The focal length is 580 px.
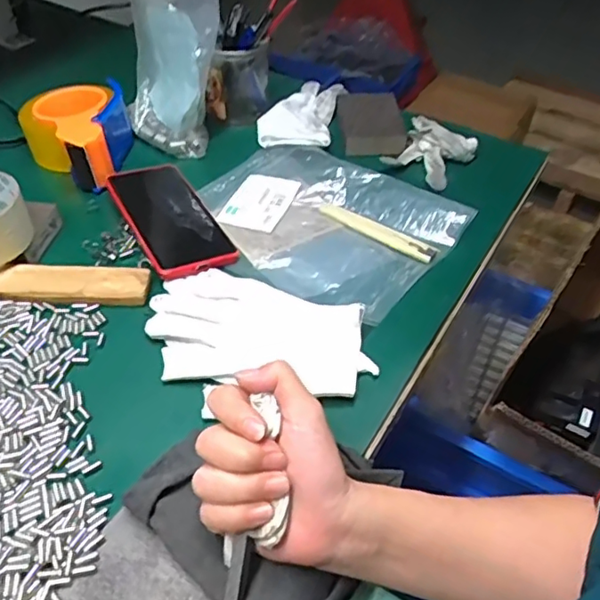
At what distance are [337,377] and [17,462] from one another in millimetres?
220

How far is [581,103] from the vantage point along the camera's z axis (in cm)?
169.9

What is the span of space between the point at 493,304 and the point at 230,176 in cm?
44.7

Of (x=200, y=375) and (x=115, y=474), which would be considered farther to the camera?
(x=200, y=375)

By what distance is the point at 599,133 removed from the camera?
5.693 ft

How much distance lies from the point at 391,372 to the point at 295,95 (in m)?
0.37

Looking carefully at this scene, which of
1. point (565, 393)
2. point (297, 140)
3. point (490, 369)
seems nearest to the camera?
point (297, 140)

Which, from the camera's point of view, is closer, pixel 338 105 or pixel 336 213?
pixel 336 213

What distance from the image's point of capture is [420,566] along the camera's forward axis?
0.33 m

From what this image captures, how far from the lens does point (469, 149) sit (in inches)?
23.53

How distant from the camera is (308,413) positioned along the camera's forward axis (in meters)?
0.32

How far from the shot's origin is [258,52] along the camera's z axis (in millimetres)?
607

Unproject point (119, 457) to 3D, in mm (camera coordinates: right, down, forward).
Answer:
(-120, 104, 384)

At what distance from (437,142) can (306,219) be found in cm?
16.2

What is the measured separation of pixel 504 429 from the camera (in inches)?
24.60

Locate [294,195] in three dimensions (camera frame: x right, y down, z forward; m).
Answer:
(-0.006, -0.102, 0.565)

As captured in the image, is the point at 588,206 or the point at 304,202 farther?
the point at 588,206

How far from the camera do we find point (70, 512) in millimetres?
353

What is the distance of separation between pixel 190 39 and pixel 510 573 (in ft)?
1.75

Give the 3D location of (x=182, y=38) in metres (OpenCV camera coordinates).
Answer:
(-0.118, -0.262, 0.580)

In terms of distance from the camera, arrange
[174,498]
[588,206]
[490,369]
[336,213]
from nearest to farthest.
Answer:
[174,498] → [336,213] → [490,369] → [588,206]

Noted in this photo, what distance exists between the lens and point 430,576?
33.7cm

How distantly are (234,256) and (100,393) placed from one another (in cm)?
16.9
